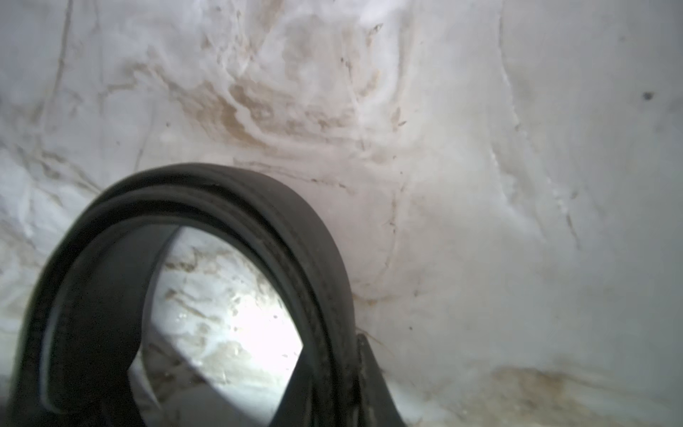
> Do you know how far the fingertips are from the black belt?
A: 2 cm
B: 5 cm
C: 10 cm
C
